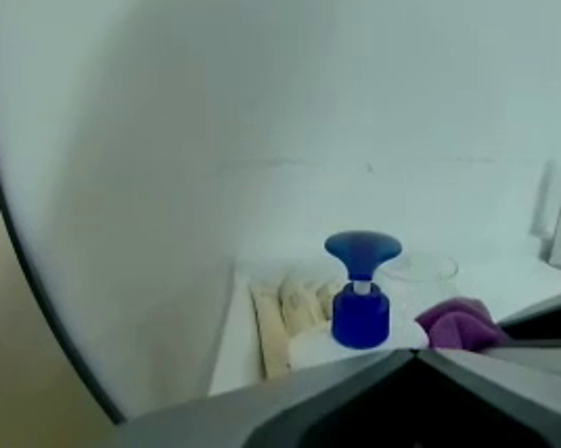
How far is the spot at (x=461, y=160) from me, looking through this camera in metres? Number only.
0.389

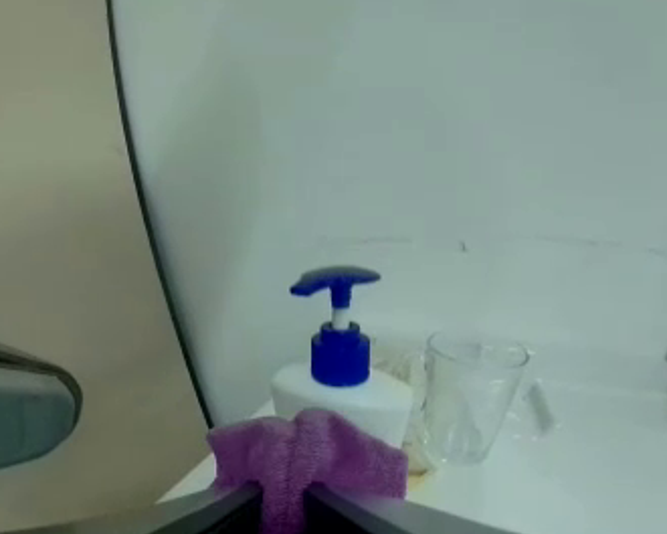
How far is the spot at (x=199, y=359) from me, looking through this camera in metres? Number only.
0.545

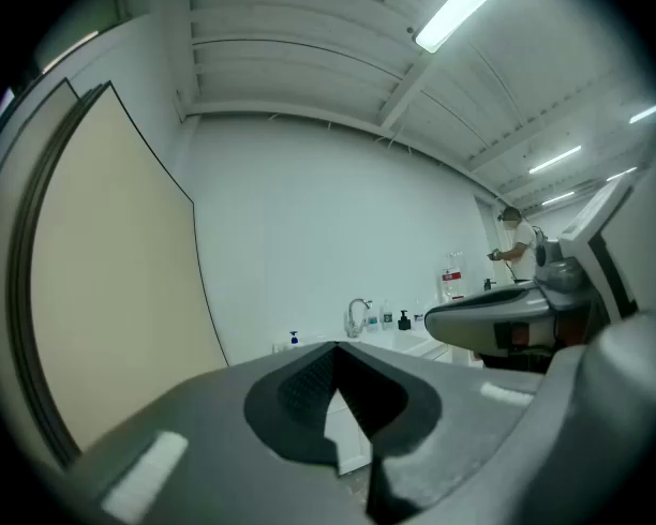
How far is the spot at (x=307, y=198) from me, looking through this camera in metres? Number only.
1.180

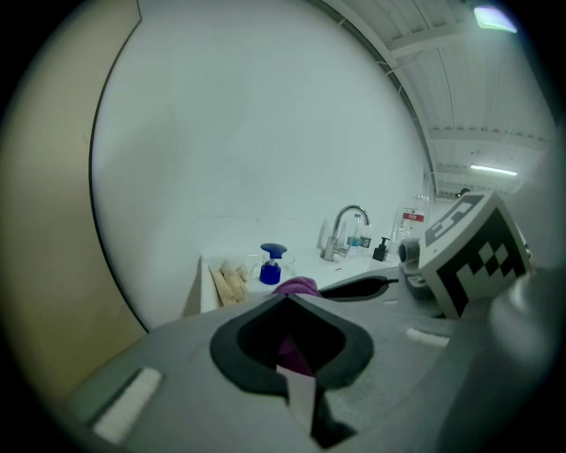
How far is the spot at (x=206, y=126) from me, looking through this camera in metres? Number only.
0.301

